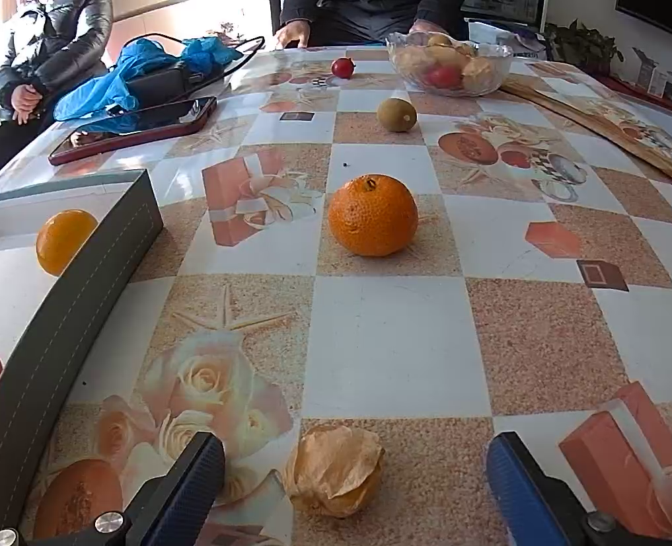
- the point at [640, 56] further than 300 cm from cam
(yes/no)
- No.
